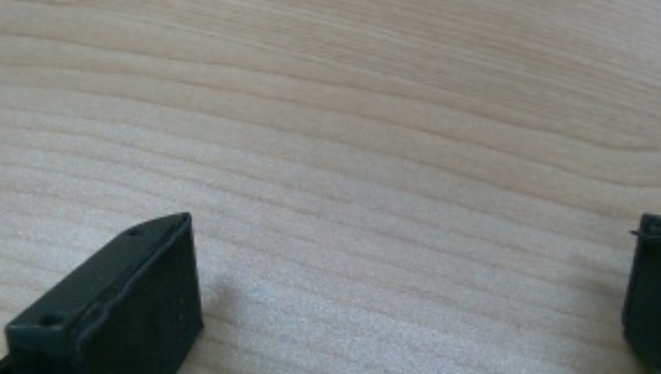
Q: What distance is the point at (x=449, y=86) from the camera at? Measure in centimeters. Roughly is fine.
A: 13cm
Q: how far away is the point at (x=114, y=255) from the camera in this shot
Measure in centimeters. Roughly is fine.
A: 7cm
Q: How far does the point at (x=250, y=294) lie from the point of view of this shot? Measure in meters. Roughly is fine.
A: 0.11m
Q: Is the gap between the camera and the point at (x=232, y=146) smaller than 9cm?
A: nope
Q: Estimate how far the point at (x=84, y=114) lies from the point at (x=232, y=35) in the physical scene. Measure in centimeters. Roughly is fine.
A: 4cm
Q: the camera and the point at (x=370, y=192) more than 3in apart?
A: yep
